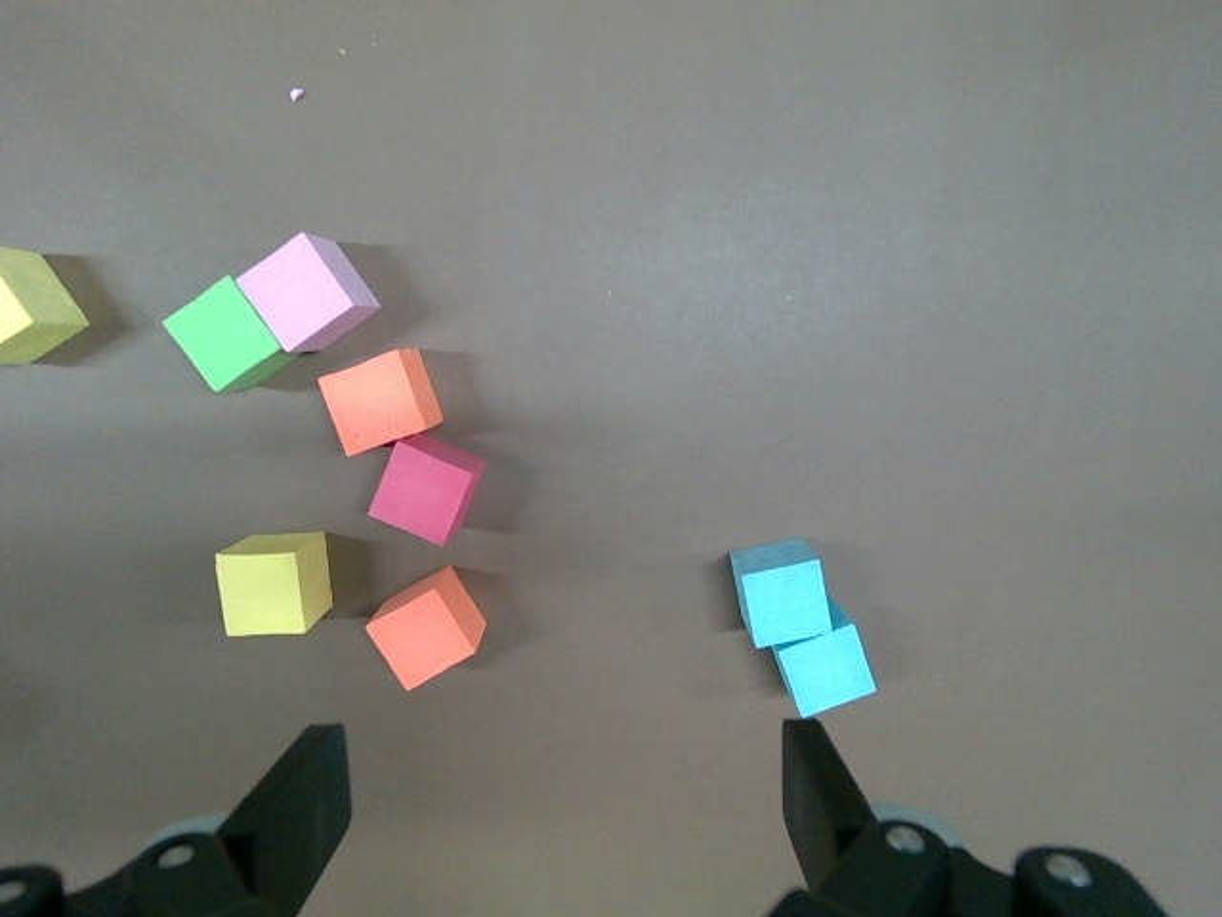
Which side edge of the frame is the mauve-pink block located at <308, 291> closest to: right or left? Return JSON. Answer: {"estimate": "left"}
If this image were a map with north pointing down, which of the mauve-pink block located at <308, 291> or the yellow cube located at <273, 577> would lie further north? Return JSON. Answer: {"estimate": "the yellow cube"}
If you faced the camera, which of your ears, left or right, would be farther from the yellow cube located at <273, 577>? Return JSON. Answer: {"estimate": "left"}
